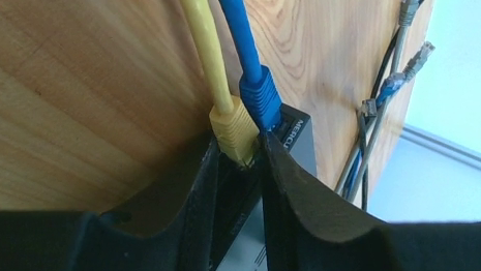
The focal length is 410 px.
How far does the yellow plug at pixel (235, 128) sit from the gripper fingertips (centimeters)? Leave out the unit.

1.9

